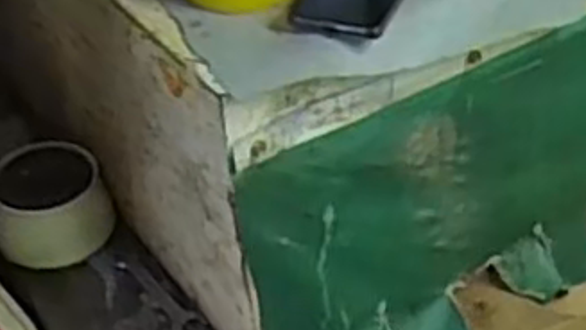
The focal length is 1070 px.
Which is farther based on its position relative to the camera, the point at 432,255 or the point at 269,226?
the point at 432,255

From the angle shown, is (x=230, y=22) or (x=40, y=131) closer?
(x=230, y=22)

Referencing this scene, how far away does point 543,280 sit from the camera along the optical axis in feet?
3.486

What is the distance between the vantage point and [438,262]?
97.1cm

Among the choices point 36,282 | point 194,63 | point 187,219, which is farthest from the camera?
point 36,282

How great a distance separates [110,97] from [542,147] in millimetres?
405

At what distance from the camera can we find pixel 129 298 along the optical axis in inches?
42.94

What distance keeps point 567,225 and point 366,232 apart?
0.270 m

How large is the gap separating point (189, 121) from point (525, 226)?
0.388 metres

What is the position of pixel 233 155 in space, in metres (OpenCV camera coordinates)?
(-0.044, -0.007, 0.800)

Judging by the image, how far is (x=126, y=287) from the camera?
43.31 inches

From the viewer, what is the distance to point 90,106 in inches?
40.95

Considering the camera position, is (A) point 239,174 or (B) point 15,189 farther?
(B) point 15,189

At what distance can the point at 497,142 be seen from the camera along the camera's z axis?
3.155ft

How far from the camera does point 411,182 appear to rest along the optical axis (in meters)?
0.914

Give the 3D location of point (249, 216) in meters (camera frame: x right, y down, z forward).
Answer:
(-0.033, 0.040, 0.842)

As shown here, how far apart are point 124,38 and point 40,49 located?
253mm

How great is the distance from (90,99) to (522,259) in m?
0.447

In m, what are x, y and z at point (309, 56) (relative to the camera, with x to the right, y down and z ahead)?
(0.012, -0.081, 0.802)

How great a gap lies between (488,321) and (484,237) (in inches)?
3.21

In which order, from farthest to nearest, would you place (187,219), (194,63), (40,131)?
(40,131)
(187,219)
(194,63)

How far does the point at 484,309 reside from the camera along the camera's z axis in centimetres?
102.3

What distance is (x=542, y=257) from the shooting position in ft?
3.479
